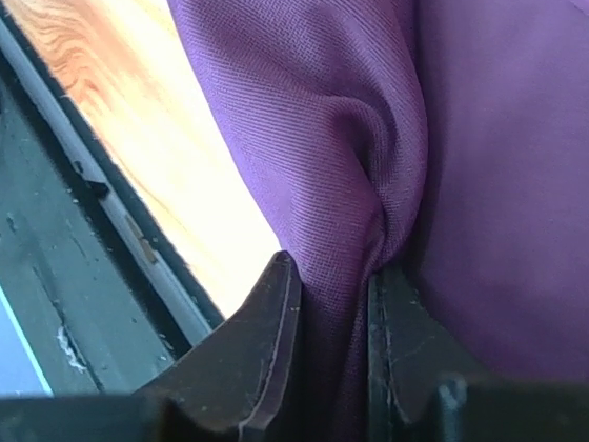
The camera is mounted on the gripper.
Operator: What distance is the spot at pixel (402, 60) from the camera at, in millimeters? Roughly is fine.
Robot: The depth is 129 millimeters.
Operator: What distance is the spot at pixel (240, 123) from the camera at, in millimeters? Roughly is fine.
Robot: The depth is 132 millimeters.
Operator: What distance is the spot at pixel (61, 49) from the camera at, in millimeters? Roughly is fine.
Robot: The depth is 289 millimeters.
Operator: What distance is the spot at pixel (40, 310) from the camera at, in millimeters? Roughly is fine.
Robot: The depth is 357 millimeters.
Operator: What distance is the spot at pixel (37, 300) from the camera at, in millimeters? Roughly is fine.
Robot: The depth is 357 millimeters.
